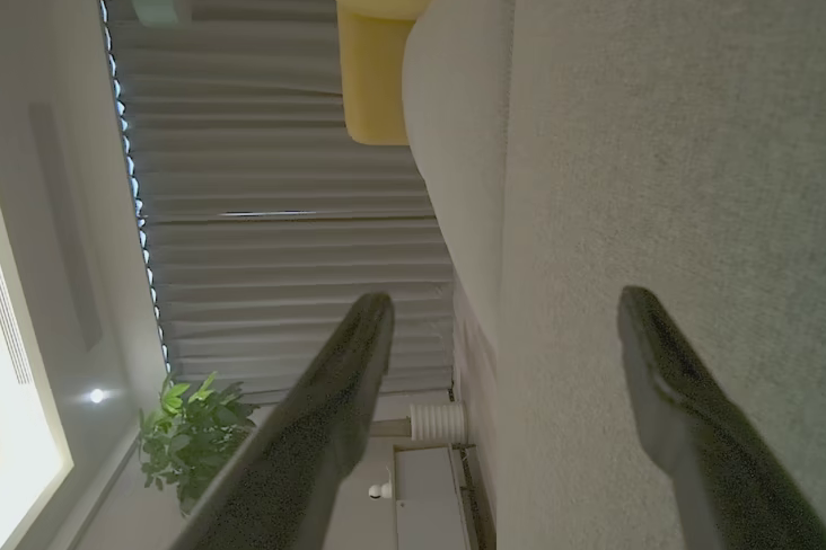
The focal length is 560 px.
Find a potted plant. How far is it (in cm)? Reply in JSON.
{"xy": [198, 427], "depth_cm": 321.2}
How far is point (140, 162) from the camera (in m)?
3.522
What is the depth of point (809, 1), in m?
0.121
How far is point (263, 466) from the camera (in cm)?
6.9
